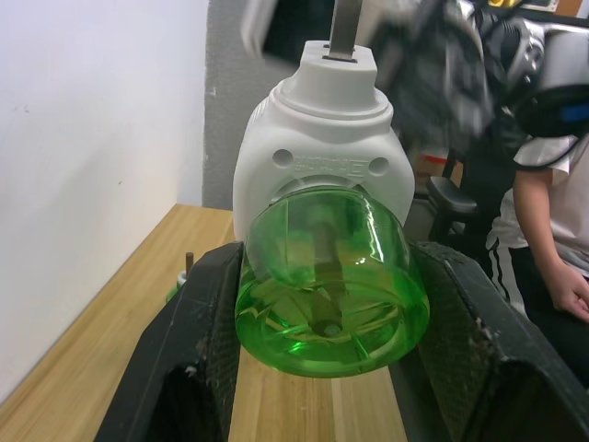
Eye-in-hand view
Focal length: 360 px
Operator: Is the breadth of the green liquid bottle smaller than 2.2 cm?
Robot: No.
Operator: How far is the green liquid bottle from me, looking through this camera in cm? Use a full sentence.
Robot: The range from the camera to the green liquid bottle is 7.3 cm.
